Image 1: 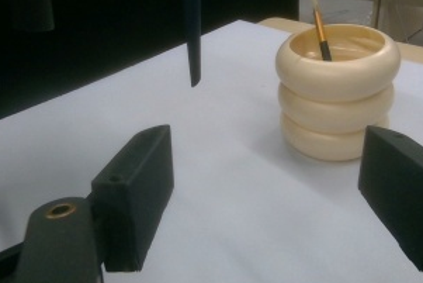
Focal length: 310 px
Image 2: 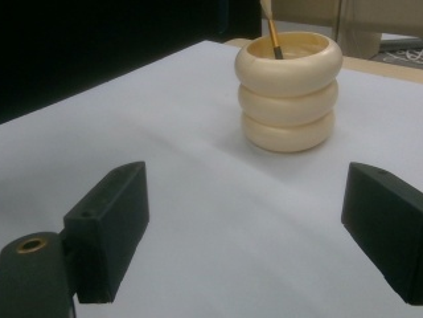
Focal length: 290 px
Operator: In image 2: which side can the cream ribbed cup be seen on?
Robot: right
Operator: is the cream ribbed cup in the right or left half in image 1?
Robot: right
